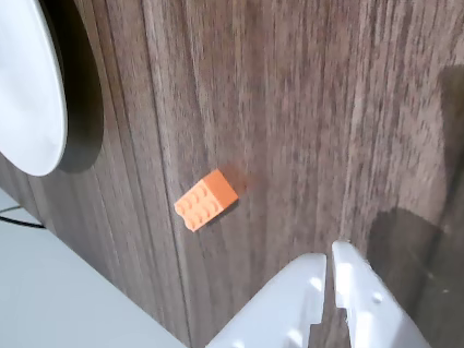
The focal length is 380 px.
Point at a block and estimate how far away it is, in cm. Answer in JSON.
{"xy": [211, 194], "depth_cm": 17.1}
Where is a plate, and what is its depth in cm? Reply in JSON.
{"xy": [14, 93], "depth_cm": 28.8}
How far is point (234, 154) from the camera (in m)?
0.169
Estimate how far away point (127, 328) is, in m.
0.312
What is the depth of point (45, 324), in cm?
32.7
